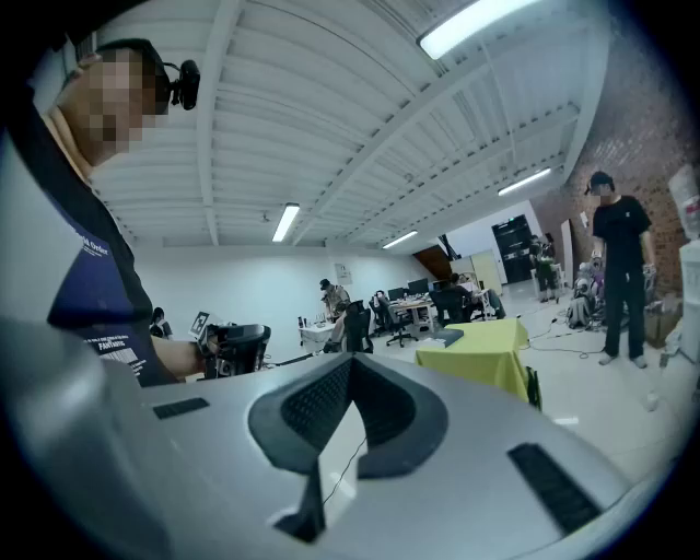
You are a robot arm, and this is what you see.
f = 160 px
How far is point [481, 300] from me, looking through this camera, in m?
roughly 2.90 m

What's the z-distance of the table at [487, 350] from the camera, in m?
roughly 0.71 m

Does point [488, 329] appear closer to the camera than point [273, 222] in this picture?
yes

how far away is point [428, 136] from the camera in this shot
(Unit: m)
roughly 1.68 m

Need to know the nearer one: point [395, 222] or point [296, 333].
point [296, 333]

